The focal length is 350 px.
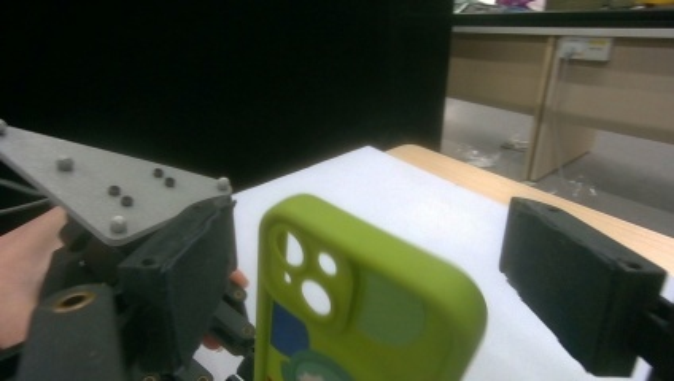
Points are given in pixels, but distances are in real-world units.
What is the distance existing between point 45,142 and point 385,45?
1.442 metres

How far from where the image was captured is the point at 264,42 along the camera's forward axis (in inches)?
38.74

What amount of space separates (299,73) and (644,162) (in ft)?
5.961

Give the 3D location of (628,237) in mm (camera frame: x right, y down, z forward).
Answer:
(319, 51, 374)

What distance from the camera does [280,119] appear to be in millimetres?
1102

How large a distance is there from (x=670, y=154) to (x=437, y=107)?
1.374 meters

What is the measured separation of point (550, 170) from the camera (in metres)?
1.734

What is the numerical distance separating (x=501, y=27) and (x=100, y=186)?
139.4cm

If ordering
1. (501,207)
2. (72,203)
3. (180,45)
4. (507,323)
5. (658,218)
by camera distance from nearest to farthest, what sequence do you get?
(72,203) → (507,323) → (501,207) → (180,45) → (658,218)

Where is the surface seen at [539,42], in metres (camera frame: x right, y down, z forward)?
(0.850, -0.625, 1.439)

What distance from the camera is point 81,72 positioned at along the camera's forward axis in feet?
2.170

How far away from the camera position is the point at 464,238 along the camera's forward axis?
37.2 cm

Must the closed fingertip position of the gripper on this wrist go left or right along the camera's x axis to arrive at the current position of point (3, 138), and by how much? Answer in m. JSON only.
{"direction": "left", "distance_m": 0.132}

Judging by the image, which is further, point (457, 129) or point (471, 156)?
point (457, 129)

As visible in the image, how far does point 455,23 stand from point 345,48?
415 millimetres

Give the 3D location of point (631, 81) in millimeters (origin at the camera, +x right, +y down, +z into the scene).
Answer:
(1075, -399, 1251)

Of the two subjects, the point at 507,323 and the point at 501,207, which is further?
the point at 501,207

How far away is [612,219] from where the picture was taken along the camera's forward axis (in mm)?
405

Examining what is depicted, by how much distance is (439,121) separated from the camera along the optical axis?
1.433 metres

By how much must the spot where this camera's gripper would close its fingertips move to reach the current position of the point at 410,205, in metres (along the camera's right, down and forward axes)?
(0.084, 0.012, 0.324)

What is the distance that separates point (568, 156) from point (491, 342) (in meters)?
1.880

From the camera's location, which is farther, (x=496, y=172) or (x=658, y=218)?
(x=496, y=172)

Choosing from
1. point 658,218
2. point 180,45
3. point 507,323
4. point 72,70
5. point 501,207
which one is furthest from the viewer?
point 658,218

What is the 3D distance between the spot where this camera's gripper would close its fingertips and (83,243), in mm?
131

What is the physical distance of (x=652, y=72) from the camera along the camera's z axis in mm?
1196

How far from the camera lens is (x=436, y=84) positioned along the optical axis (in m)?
1.358

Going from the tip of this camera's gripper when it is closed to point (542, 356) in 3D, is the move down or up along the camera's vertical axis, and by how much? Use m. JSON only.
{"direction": "down", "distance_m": 0.114}
